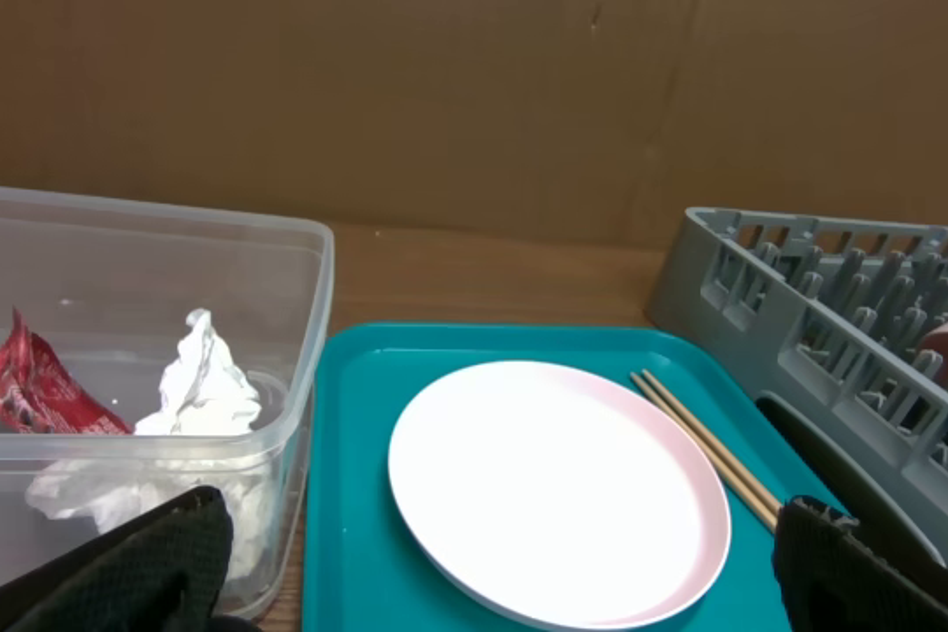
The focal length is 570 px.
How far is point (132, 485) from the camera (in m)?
0.20
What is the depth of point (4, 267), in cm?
30.9
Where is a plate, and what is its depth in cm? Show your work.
Position in the image: (560, 497)
Opposite edges: (394, 495), (725, 495)
Apparent span = 725 - 394 = 331 px
Actual span ~ 17.9 cm
Depth = focal length * actual span / apparent span = 570 * 17.9 / 331 = 30.8 cm
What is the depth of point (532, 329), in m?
0.44
